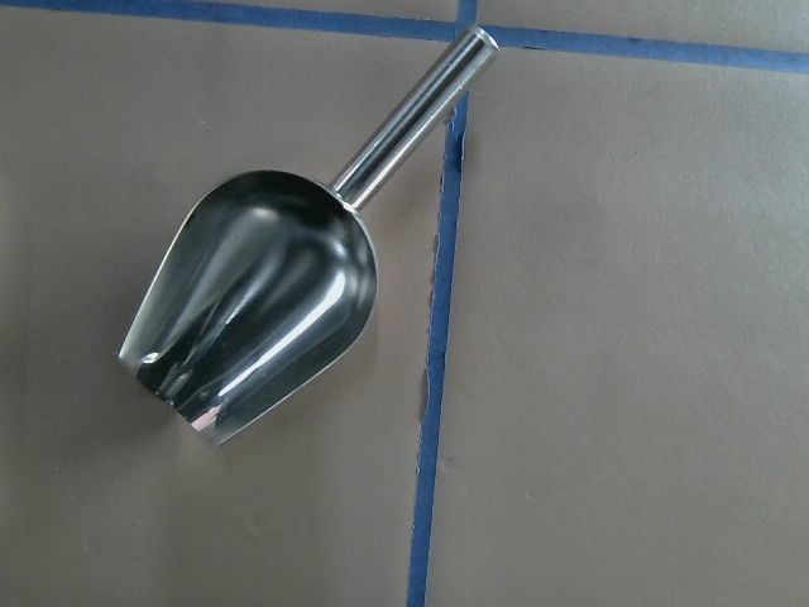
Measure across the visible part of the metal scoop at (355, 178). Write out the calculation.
Physical size: about 23.5 cm
Endpoints: (166, 401), (482, 30)
Size in pixels = sqrt((482 - 166)^2 + (401 - 30)^2) = 487 px
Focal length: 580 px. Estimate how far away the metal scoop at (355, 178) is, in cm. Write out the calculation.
Distance from the camera = focal length * physical size / size in pixels = 580 * 23.5 / 487 = 28.0 cm
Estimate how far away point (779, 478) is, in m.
0.318
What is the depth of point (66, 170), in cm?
30.6
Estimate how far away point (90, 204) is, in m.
0.307
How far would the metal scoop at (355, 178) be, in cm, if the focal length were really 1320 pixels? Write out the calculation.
Distance from the camera = focal length * physical size / size in pixels = 1320 * 23.5 / 487 = 63.7 cm
